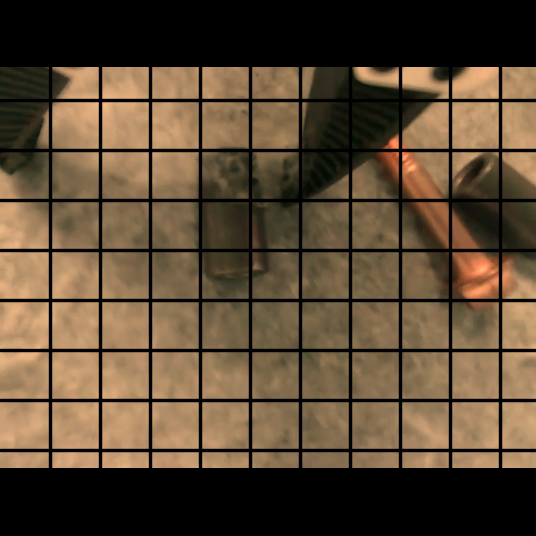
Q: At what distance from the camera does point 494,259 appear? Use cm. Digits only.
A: 11.1
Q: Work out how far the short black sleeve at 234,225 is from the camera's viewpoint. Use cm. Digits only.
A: 10.4
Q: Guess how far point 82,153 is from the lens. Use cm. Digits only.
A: 10.8
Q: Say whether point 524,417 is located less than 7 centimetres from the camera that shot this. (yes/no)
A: no
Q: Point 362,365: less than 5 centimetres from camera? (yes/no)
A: no
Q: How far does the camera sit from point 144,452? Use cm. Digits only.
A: 9.7
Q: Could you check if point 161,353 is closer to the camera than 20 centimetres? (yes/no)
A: yes
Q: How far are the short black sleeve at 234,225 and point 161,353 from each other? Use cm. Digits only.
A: 4.0
